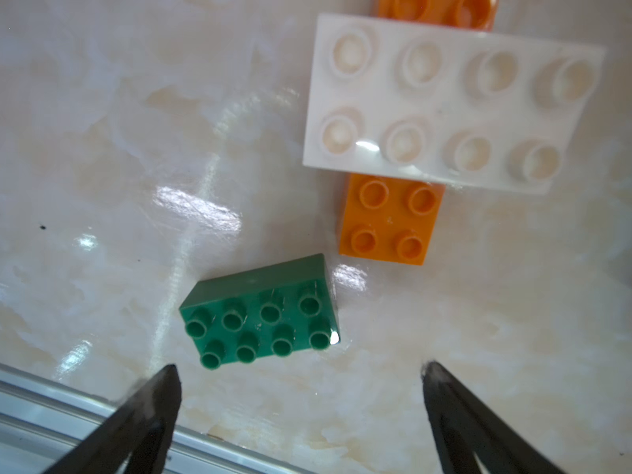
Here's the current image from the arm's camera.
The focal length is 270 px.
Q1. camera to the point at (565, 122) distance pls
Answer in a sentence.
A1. The depth at the point at (565, 122) is 66mm.

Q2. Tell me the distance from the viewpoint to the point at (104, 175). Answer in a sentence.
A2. From where the picture was taken, the point at (104, 175) is about 106mm away.

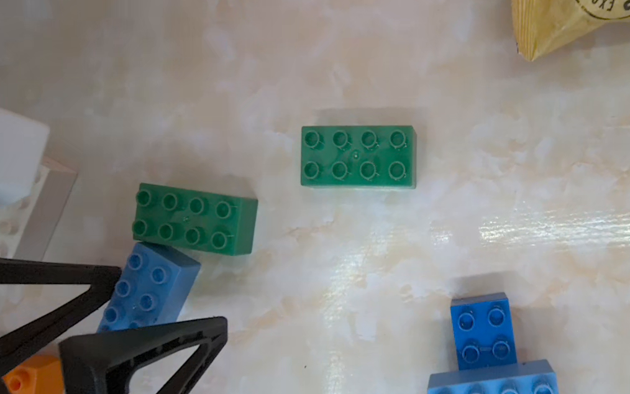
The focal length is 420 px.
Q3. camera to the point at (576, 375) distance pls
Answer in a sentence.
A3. The depth at the point at (576, 375) is 204mm.

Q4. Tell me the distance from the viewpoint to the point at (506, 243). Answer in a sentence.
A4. From where the picture was taken, the point at (506, 243) is about 223mm away.

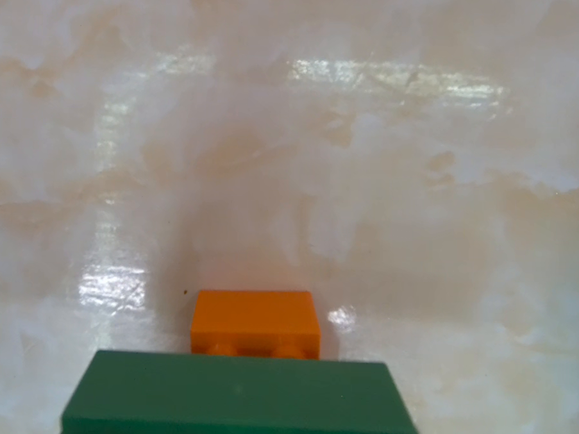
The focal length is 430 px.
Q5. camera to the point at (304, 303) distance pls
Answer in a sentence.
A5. The depth at the point at (304, 303) is 119mm.

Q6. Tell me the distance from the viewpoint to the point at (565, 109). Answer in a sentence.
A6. From where the picture was taken, the point at (565, 109) is about 119mm away.

